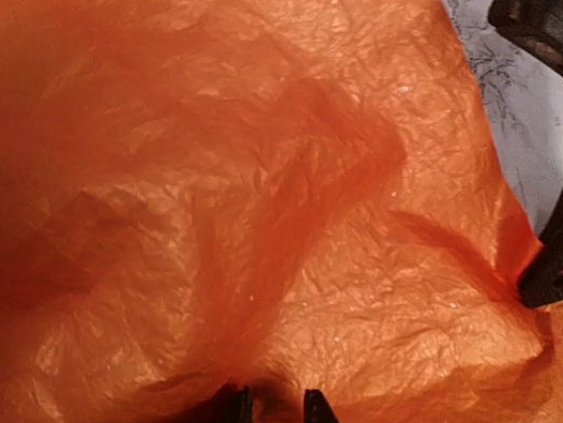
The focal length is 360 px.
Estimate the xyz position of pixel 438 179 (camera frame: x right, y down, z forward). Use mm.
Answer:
(61, -13, 131)

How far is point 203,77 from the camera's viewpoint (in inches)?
4.50

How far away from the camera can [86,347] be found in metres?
0.08

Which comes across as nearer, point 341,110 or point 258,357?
point 258,357

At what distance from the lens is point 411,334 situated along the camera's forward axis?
11.8 cm

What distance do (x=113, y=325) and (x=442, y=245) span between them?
11.9 cm

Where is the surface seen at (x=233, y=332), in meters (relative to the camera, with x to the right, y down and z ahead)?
(-0.014, 0.036, 0.102)

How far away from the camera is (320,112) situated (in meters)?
0.12

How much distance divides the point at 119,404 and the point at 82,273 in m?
0.04

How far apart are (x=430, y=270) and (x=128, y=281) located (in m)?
0.10

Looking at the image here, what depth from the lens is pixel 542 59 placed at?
108mm

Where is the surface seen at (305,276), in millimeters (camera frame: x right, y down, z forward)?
(8, 21, 117)

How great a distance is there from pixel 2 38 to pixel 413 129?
0.541 ft

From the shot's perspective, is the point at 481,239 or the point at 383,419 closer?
the point at 383,419

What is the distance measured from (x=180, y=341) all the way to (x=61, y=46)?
0.11 meters

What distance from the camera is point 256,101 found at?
0.386 ft

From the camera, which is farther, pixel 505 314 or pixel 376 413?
pixel 505 314

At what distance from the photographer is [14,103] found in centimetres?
9.7

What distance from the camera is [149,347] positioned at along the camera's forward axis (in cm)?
9.0

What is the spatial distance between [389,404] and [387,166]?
8.6 cm

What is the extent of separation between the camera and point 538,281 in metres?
0.13
